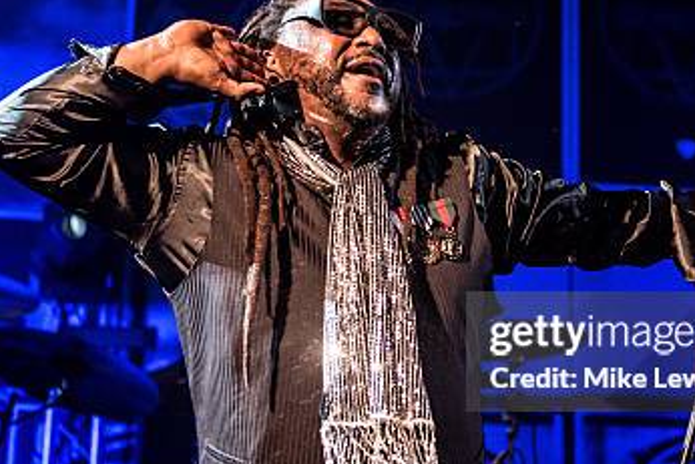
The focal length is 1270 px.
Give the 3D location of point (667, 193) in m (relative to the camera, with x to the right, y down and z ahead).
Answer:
(0.61, -0.07, 2.42)

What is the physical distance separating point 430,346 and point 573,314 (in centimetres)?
240

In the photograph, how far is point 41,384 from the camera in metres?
4.11

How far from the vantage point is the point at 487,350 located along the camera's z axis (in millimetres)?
3901

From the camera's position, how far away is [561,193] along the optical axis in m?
2.36

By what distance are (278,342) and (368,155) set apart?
1.52ft

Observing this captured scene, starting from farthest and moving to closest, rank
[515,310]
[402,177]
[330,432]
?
[515,310]
[402,177]
[330,432]

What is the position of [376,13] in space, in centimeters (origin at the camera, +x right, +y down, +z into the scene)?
(6, -42, 243)

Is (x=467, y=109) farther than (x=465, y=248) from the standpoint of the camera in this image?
Yes

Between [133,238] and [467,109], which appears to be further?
[467,109]

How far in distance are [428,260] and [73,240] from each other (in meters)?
2.50

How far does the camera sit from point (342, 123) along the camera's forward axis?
2.31m

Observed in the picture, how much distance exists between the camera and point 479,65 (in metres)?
4.63

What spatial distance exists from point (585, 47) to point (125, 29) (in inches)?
65.7

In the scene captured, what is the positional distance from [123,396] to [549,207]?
2130mm

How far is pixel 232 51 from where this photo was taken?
2.14 m

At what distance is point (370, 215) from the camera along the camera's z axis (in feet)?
7.11

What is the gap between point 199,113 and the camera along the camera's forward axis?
465 cm

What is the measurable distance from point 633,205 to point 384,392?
0.71m

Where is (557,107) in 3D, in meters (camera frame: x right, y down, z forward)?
(0.77, -0.46, 4.66)

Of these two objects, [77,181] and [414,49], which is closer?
[77,181]

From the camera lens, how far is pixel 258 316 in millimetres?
2026

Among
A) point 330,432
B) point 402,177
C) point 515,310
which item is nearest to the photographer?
point 330,432
